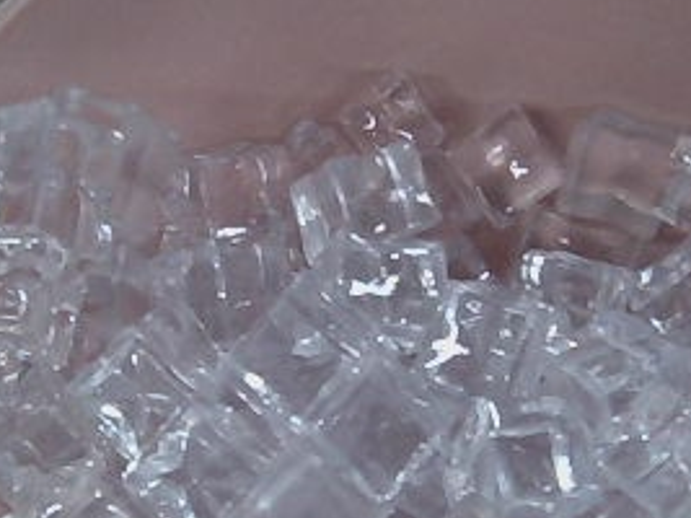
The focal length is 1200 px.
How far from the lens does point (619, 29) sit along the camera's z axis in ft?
0.92

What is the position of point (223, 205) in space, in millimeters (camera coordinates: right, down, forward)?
(-26, -11, 258)

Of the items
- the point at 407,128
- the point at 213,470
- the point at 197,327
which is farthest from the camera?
the point at 407,128

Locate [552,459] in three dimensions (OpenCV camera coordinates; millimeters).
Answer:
(38, 37, 221)

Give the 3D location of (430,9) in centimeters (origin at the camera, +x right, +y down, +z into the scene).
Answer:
(1.9, -5.6, 28.2)

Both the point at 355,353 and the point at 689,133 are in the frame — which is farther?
the point at 689,133

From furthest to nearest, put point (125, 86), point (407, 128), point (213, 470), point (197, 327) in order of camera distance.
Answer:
point (407, 128)
point (125, 86)
point (197, 327)
point (213, 470)

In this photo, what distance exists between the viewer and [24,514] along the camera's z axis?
19.0 cm

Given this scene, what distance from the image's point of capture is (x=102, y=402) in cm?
21.2

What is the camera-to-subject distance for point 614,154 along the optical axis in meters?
0.28

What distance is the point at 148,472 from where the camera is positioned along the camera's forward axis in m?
0.21

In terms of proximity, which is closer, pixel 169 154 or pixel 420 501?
pixel 420 501

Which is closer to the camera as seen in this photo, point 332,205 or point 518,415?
point 518,415

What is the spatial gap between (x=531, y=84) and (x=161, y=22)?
0.09 meters

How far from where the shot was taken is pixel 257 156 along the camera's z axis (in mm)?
273

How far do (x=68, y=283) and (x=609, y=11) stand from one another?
137 mm

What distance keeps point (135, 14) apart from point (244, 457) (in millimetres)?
97

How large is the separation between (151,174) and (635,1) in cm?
11.5

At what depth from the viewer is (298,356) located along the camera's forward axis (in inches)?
9.12

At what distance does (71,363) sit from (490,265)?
0.10 meters

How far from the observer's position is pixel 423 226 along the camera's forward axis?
0.26 m

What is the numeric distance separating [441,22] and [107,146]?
8.8 centimetres

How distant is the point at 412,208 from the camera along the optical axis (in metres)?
0.26
